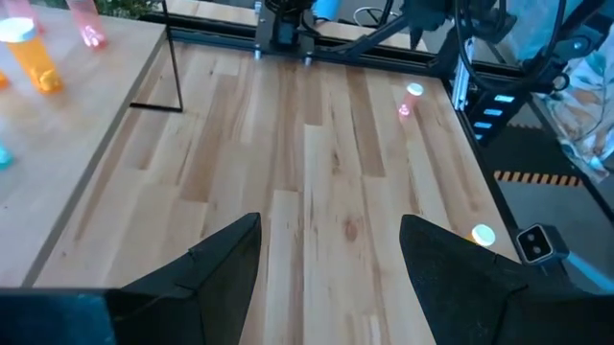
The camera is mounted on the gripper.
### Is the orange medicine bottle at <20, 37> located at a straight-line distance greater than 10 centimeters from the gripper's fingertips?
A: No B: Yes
B

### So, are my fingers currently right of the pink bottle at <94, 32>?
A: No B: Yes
B

